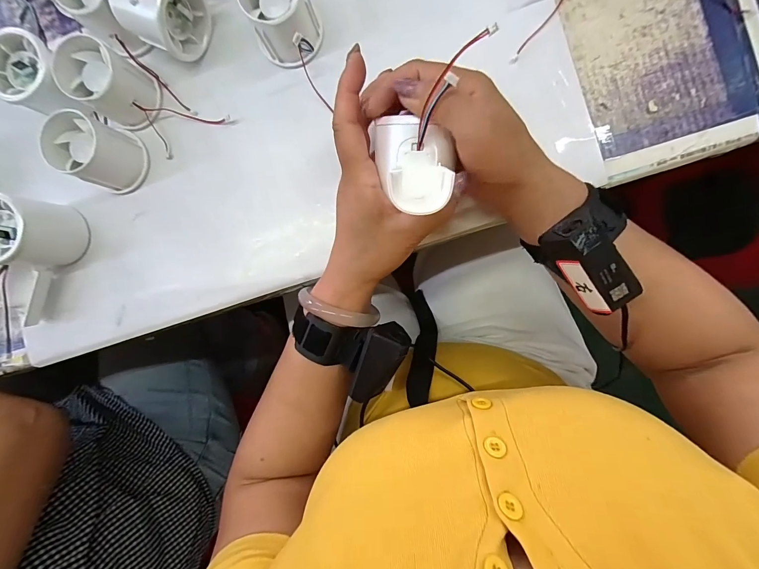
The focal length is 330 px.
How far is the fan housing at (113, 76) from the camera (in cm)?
28.4
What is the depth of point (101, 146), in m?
0.266
